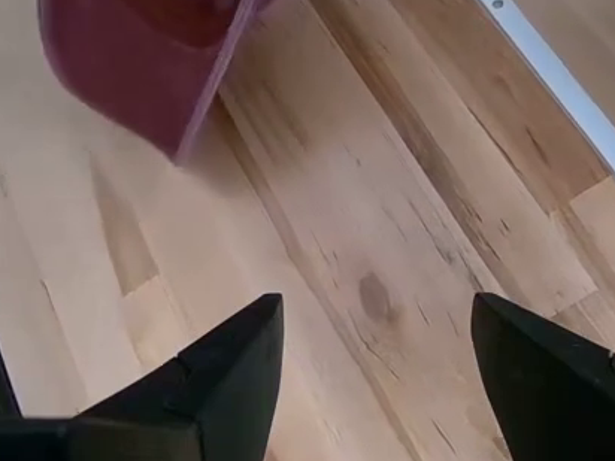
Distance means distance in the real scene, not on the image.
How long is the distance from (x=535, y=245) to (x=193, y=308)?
0.704 ft

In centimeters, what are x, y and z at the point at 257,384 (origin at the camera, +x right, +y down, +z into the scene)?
(-0.8, 2.6, 8.2)

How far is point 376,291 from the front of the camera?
288 mm

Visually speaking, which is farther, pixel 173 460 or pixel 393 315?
pixel 393 315

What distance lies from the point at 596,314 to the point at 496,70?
155 millimetres

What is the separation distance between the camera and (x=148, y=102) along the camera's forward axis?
11.36 inches

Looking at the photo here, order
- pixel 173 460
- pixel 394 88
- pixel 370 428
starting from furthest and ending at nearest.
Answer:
pixel 394 88
pixel 370 428
pixel 173 460

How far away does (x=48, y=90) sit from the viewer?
15.33 inches

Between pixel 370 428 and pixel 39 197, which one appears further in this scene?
pixel 39 197

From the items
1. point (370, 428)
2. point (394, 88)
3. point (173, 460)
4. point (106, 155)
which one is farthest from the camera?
point (106, 155)

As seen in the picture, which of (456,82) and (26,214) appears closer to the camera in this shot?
(456,82)

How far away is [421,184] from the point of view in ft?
0.959

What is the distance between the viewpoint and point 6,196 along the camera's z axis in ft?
1.251

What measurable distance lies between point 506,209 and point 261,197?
0.503 feet

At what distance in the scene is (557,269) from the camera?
0.261 metres

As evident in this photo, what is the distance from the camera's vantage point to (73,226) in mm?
358

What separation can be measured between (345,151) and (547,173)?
122 millimetres

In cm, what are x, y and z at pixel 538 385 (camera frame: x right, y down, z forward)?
(3.7, 2.5, 7.5)

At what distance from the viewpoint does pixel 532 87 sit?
283mm

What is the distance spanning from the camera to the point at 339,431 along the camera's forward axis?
0.916 feet

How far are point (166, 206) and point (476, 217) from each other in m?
0.206

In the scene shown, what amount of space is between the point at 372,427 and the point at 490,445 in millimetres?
65

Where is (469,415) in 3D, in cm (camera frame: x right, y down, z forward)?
(9.0, 10.2, 26.1)
